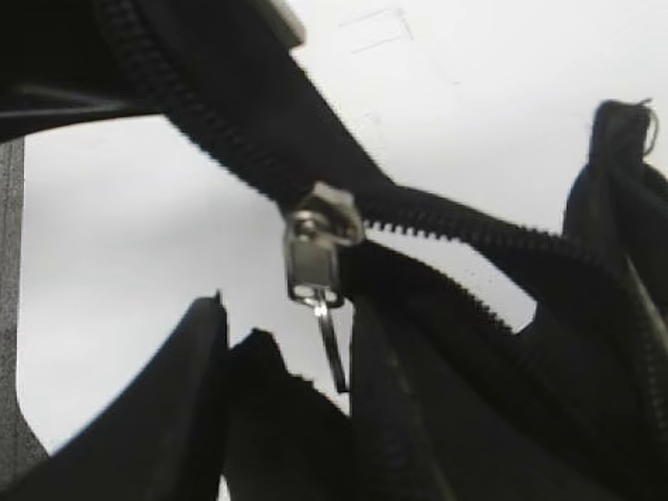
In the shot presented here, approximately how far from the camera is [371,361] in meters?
0.104

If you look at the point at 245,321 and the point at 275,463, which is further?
the point at 245,321

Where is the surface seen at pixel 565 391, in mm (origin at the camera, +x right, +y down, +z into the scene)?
(36, 22, 112)

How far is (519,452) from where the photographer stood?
0.077 m

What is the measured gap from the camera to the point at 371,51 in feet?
1.321

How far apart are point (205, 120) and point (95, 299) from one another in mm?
299

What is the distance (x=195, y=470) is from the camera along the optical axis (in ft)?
0.286

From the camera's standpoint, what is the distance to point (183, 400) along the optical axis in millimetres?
86

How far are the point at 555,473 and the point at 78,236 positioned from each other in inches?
13.90

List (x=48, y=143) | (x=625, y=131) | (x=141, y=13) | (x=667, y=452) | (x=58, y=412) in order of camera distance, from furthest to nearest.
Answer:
(x=48, y=143)
(x=58, y=412)
(x=625, y=131)
(x=667, y=452)
(x=141, y=13)

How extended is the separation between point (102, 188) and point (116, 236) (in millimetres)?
37

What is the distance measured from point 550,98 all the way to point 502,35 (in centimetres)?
5.2

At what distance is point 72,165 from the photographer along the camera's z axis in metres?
0.408

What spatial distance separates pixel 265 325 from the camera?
33.2cm

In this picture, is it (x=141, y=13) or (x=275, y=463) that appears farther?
(x=275, y=463)

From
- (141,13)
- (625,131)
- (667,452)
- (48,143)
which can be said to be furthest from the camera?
(48,143)

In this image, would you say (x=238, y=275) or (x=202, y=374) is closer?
(x=202, y=374)

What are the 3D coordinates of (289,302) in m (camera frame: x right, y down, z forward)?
(-0.021, 0.025, 0.334)

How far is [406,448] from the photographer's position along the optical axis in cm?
8.4

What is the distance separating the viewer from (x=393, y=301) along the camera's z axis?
11.2cm

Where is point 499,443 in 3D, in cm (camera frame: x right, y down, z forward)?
(1.8, 2.1, 7.8)

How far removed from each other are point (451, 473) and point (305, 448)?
5.0 centimetres

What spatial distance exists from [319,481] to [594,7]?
351 mm
